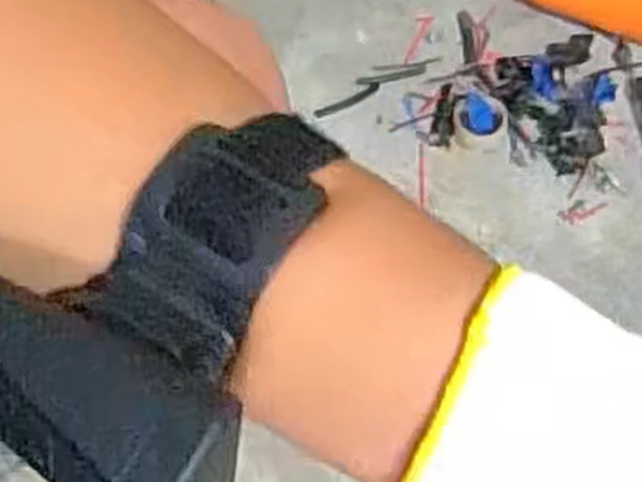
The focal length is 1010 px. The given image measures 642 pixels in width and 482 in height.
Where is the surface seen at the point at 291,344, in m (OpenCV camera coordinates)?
(-0.007, 0.023, 0.234)

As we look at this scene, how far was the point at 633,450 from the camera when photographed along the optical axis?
213 mm

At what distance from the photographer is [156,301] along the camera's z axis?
0.23 m

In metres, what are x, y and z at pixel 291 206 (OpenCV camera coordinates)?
(-0.007, -0.008, 0.232)

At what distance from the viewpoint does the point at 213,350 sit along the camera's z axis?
0.767 ft

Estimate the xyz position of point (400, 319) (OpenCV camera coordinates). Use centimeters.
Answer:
(1.7, 1.7, 22.6)

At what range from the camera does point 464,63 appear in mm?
868

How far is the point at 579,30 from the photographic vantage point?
88.5 cm

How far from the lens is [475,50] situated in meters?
0.89

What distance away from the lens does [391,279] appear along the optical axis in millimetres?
230

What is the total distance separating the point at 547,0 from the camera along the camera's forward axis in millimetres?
869

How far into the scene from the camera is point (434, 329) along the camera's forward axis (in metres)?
0.22
